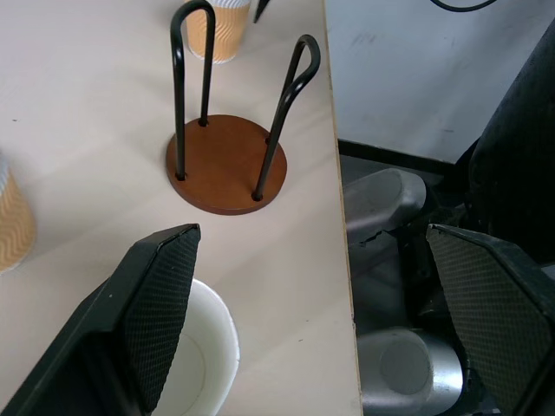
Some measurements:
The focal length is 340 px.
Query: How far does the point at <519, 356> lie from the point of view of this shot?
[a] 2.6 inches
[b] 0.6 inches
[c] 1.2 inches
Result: [a] 2.6 inches
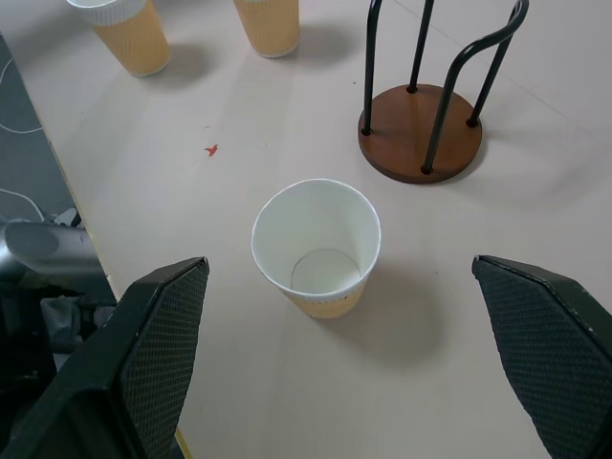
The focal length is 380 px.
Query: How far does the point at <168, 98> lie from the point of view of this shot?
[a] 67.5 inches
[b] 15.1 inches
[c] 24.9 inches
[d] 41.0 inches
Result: [b] 15.1 inches
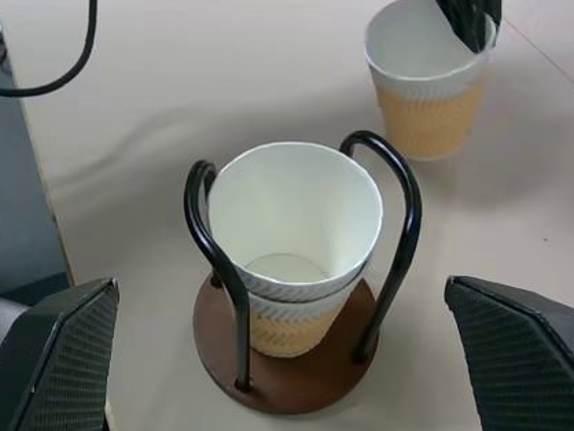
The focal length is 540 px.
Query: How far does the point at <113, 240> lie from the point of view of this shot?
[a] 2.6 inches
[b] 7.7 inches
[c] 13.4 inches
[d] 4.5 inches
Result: [c] 13.4 inches
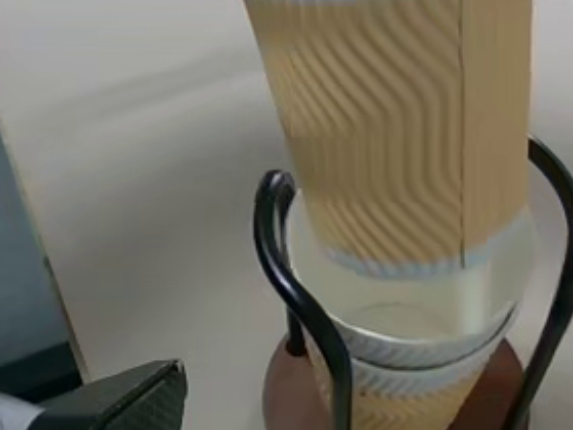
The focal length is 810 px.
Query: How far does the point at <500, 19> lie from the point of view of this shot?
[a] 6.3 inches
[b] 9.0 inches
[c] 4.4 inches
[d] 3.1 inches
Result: [a] 6.3 inches
